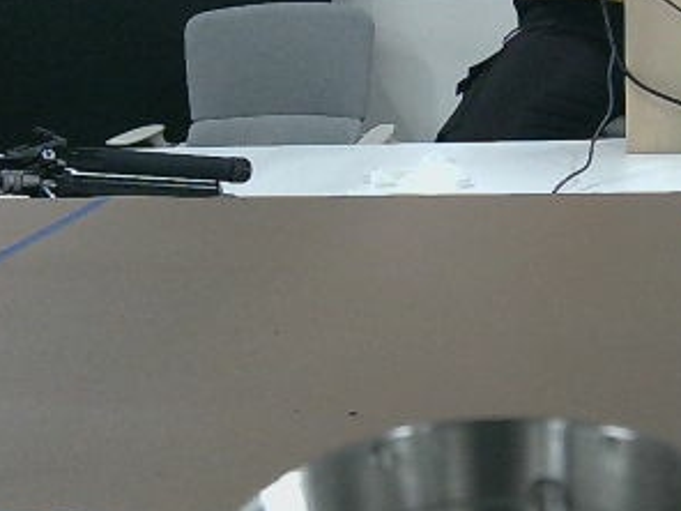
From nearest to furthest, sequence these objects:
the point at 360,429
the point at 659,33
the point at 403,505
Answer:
the point at 403,505
the point at 360,429
the point at 659,33

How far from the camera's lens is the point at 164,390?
0.424m

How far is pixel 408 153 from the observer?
132.8 cm

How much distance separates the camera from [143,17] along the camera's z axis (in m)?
2.522

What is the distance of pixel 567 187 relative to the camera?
1.104 m

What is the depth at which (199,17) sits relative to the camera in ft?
7.806

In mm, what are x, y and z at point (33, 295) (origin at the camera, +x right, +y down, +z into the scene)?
(-155, 20, 555)

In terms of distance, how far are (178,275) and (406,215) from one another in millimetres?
154

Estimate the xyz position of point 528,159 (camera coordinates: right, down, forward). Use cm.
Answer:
(22.3, -11.3, 125.6)

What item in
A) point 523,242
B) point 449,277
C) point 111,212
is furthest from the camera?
point 111,212

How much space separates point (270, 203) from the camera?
70.2 centimetres

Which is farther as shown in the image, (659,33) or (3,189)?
(659,33)

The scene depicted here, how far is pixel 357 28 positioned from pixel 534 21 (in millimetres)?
712

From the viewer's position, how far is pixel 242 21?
2.350m

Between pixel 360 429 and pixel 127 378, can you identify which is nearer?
pixel 360 429

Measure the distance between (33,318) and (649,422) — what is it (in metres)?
0.298

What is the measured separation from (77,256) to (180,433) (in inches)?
10.12

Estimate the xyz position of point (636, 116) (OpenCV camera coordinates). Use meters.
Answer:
(0.344, -0.162, 1.222)

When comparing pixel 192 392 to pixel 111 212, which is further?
pixel 111 212

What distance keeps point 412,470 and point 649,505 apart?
0.023 meters

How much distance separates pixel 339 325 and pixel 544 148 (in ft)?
2.896

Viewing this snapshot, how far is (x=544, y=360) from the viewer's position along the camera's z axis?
1.380 feet

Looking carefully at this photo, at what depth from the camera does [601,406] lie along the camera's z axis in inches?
14.79
